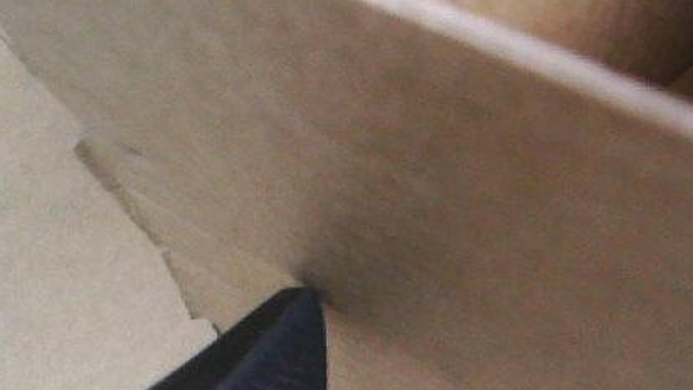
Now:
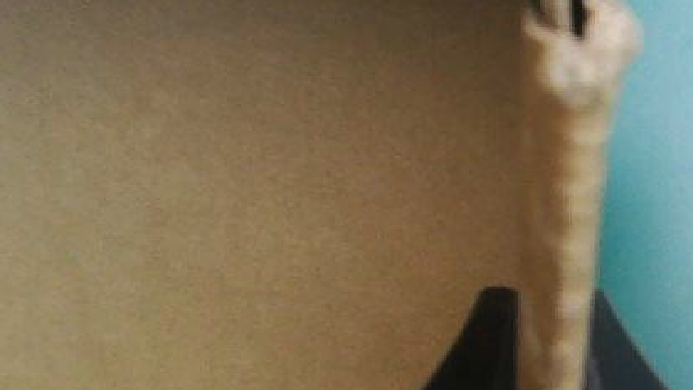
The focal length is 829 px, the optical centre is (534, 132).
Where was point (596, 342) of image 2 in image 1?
on the gripper
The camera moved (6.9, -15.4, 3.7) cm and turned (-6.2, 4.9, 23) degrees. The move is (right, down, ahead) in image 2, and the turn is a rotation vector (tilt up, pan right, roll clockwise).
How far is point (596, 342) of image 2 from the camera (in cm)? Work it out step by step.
In image 1: it moves with the camera, so can't triangulate
Depth ≈ 10.0 cm
